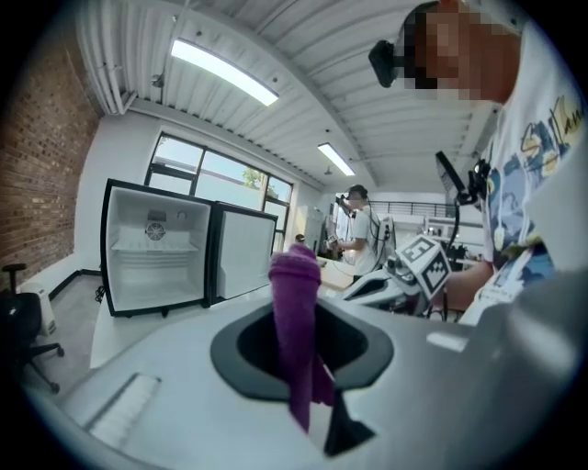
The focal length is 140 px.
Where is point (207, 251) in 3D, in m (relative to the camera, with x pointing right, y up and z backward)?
(-0.381, -0.089, -0.541)

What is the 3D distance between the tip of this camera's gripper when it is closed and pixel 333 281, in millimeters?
1165

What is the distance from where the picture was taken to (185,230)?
563mm

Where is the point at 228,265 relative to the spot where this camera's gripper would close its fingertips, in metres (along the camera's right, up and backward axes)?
(-0.287, -0.094, -0.428)

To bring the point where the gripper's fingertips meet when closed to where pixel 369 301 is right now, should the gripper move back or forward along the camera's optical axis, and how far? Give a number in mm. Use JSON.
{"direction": "forward", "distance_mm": 82}

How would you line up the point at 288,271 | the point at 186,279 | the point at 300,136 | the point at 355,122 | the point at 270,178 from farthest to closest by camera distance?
the point at 270,178 > the point at 300,136 > the point at 355,122 > the point at 186,279 > the point at 288,271

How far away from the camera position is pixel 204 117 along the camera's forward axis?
1667 mm

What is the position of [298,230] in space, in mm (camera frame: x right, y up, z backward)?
(78, -4, -3449)

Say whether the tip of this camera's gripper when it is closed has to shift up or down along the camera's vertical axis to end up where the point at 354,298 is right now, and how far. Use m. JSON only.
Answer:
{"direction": "down", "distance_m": 0.066}

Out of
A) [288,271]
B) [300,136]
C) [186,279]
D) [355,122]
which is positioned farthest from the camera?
[300,136]

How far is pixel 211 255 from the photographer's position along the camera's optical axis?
0.53m

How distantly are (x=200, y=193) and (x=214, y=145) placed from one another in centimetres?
92.8

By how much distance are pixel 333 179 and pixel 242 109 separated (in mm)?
2816

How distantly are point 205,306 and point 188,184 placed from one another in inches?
98.17

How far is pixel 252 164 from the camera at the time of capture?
2.86 meters

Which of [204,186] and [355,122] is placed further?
[204,186]

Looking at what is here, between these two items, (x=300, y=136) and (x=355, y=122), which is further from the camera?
(x=300, y=136)

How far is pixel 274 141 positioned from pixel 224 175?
1.19m

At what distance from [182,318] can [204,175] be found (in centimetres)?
265.8

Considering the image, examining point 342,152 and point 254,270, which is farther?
point 342,152

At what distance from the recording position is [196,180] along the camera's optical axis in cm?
214.4

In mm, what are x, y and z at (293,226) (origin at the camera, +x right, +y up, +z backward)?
(-37, 115, -3560)

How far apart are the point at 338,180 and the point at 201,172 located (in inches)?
129.95

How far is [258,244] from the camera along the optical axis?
655mm

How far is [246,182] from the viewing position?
289.8 centimetres

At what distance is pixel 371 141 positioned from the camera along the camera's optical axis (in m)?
1.84

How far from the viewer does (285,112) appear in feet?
5.22
